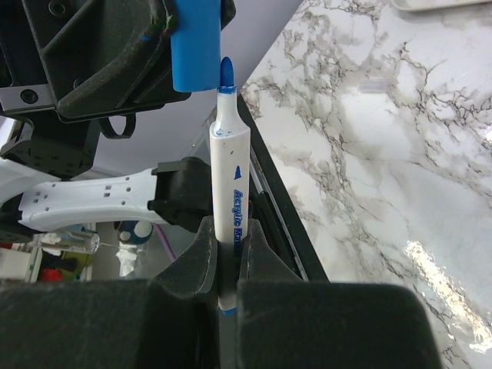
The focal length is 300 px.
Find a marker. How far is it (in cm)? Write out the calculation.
Location: (229, 132)
Opposite edges: (212, 185), (248, 185)
Span in the image = 248 − 212 = 36 px
Physical span ≈ 1.1 cm
Distance = focal length × physical span / span in the image = 300 × 1.1 / 36 = 9.2 cm
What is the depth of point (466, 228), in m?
0.241
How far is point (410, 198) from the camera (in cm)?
28.3
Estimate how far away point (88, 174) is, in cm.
64.1
